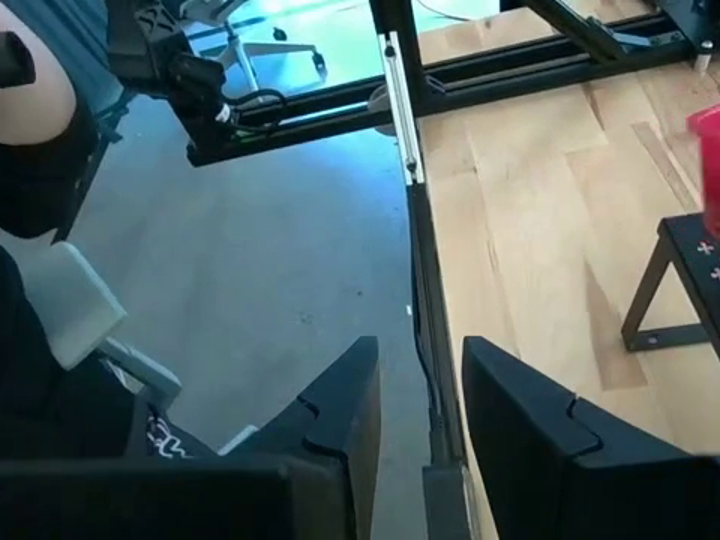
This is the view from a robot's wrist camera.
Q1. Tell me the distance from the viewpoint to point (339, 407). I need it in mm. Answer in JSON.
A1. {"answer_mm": 71}

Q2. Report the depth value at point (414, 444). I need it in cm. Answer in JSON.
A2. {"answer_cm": 117.8}

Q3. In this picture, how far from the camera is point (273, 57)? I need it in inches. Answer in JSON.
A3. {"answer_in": 95.9}

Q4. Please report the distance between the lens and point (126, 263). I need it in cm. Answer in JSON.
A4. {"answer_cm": 182.7}

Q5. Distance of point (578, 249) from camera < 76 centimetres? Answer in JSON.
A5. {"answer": true}

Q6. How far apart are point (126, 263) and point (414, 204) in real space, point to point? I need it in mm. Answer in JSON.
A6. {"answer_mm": 1624}

